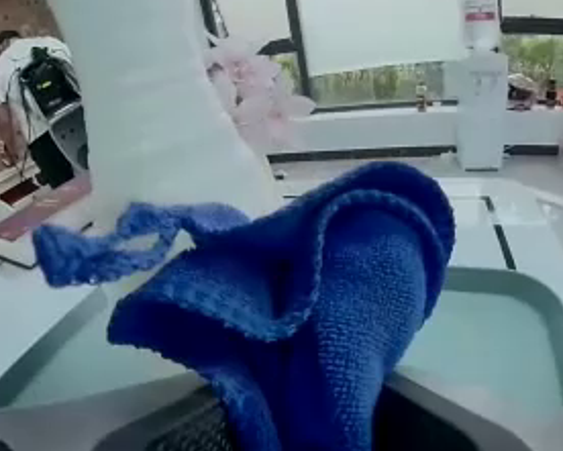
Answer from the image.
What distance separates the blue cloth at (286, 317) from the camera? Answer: Somewhere near 8.1 cm.
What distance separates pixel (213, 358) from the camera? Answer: Somewhere near 8.5 cm.
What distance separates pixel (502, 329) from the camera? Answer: Somewhere near 14.9 cm.
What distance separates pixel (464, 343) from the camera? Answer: Somewhere near 15.0 cm.
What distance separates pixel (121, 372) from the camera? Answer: Somewhere near 18.7 cm.
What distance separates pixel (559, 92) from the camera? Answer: Somewhere near 177.8 cm.
